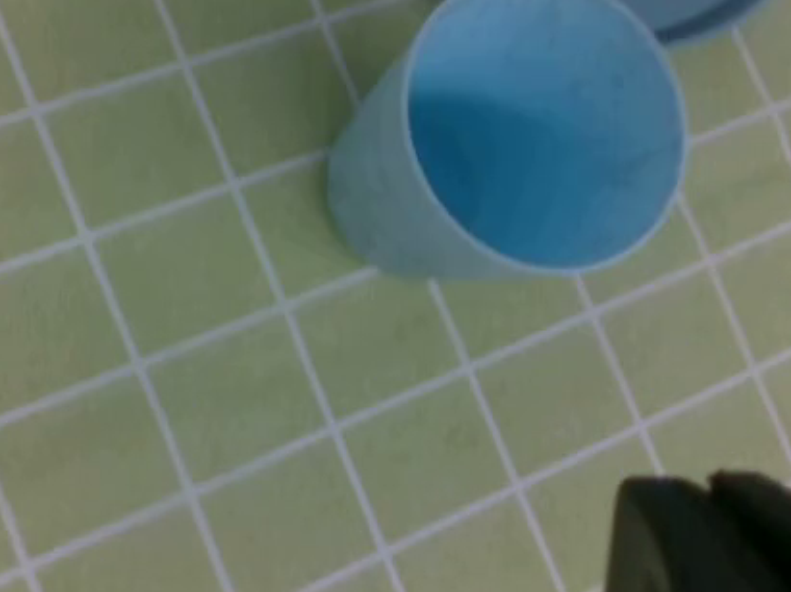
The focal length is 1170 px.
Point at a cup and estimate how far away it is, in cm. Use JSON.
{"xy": [512, 127], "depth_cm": 35.5}
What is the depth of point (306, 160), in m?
0.37
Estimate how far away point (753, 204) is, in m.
0.40
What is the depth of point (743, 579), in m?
0.09
